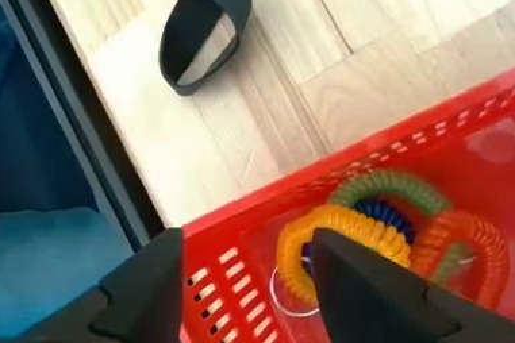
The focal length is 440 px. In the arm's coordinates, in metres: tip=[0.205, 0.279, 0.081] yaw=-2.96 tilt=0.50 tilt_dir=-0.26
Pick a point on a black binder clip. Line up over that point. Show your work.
Black binder clip: at (206, 33)
Where the gripper would land: (314, 200)
Error right in the picture ≈ -0.059 m
Error up in the picture ≈ 0.069 m
Picture right, in the arm's axes = (cos(yaw), sin(yaw)) = (cos(-2.96), sin(-2.96)) = (-0.984, -0.181)
Picture up, in the arm's axes = (-sin(yaw), cos(yaw)) = (0.181, -0.984)
Move = error right × picture right + error up × picture up = -0.059 × (-0.984, -0.181) + 0.069 × (0.181, -0.984) = (0.071, -0.057) m
New position = tip + move = (0.205, 0.279) + (0.071, -0.057) = (0.276, 0.222) m
Distance to move = √(0.071² + (-0.057)²) = 0.091 m
Already lined up (within 0.02 m)? 0.091 ≥ 0.02, so no
